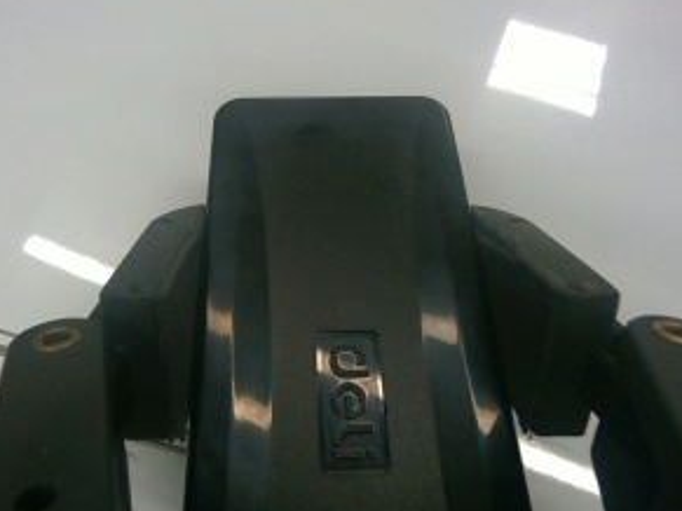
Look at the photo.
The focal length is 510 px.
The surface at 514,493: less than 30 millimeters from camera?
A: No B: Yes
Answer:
A
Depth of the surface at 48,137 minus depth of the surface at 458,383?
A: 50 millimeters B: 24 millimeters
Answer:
A
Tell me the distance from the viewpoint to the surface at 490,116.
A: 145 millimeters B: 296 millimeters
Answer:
A
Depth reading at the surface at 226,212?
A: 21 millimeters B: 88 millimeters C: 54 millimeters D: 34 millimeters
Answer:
B
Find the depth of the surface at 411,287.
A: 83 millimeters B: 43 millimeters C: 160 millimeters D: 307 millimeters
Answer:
A
